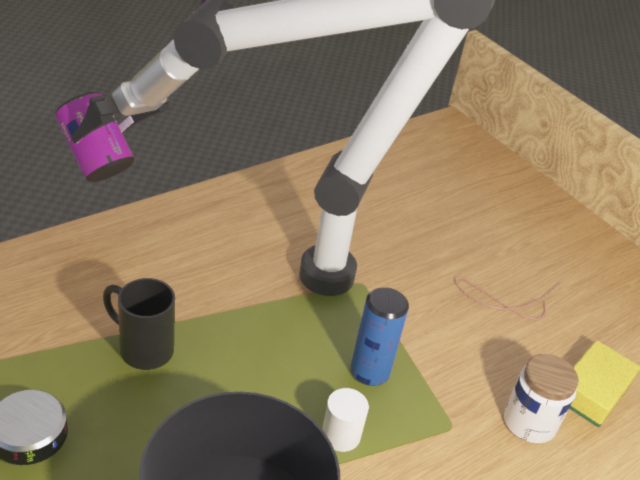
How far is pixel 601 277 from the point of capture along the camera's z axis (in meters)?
1.317

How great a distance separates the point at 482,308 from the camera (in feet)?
4.035

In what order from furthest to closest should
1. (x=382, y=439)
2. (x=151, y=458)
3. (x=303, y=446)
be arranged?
(x=382, y=439) > (x=303, y=446) > (x=151, y=458)

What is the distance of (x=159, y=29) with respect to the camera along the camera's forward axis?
3253mm

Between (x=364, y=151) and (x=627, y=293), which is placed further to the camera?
(x=627, y=293)

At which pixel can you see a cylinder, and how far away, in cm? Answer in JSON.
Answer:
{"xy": [345, 418], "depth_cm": 97.3}

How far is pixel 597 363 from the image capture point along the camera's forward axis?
112.2cm

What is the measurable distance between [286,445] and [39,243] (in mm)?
506

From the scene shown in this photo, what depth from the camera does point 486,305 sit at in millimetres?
1232

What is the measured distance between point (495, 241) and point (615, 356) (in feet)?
0.947

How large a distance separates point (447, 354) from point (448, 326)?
0.176ft

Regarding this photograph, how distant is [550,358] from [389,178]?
50.6 cm

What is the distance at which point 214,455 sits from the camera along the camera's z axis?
0.972 metres

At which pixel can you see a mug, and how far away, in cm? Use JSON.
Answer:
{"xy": [144, 333], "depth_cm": 101.9}

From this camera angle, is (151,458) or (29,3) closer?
(151,458)

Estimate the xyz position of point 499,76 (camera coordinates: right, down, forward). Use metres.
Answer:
(0.324, -0.296, 1.526)

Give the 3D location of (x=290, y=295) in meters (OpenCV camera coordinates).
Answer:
(-0.042, 0.079, 1.200)

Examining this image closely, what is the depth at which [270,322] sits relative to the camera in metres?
1.151

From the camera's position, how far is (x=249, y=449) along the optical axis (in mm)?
973
